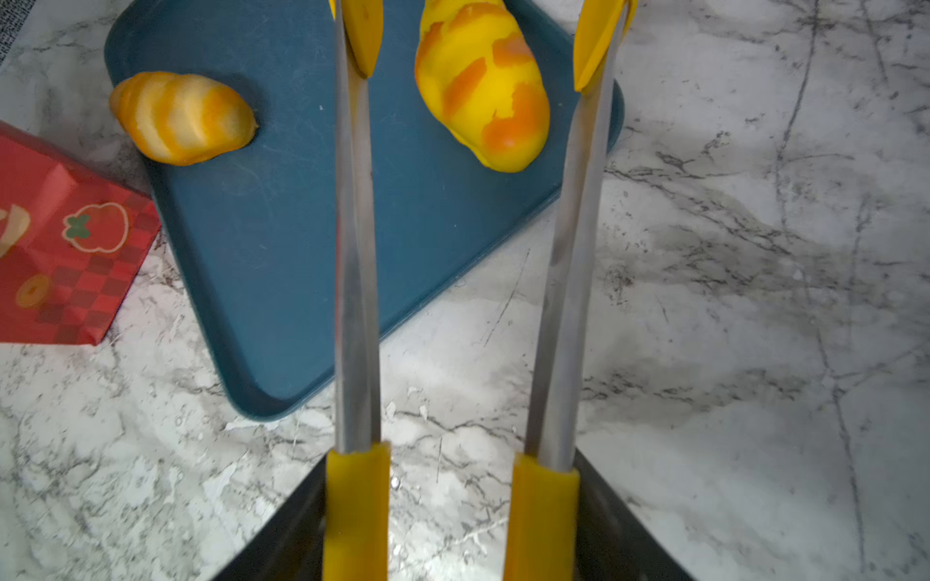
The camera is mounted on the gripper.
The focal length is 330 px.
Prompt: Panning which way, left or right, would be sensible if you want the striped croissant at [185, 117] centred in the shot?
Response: left

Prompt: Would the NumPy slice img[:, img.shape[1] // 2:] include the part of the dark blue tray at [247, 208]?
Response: no

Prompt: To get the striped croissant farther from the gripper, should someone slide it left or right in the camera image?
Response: left

